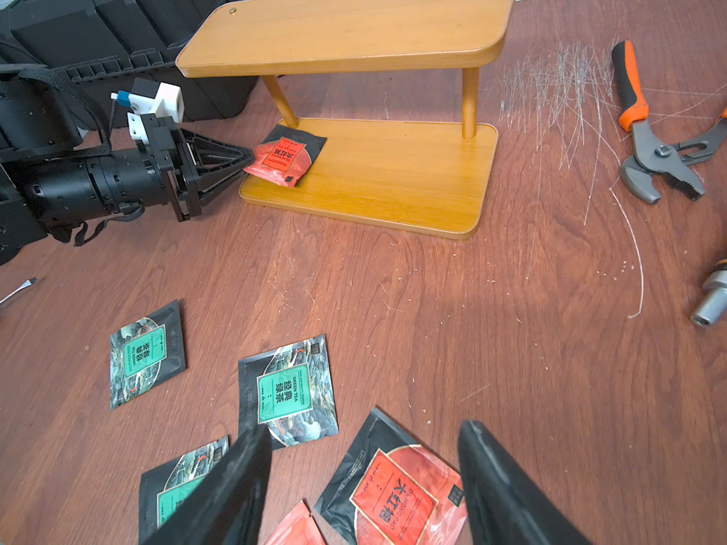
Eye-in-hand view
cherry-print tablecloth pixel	not in frame
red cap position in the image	not visible
the red tea bag seen at x=281, y=157 side relative to gripper (left/right)	left
